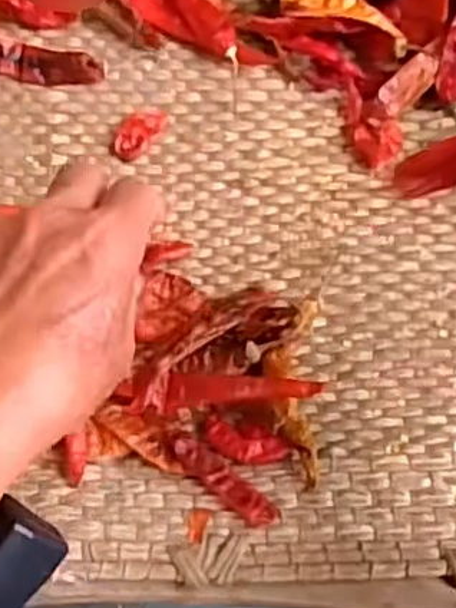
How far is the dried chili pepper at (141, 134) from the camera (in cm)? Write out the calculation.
Edge pixels: (158, 111), (119, 161)
Real size ≈ 3.4 cm
Apparent size = sqrt((158 - 119)^2 + (161 - 111)^2) = 63 px
Focal length ≈ 840 px
Distance from the camera = focal length * real size / apparent size = 840 * 3.4 / 63 = 45.3 cm
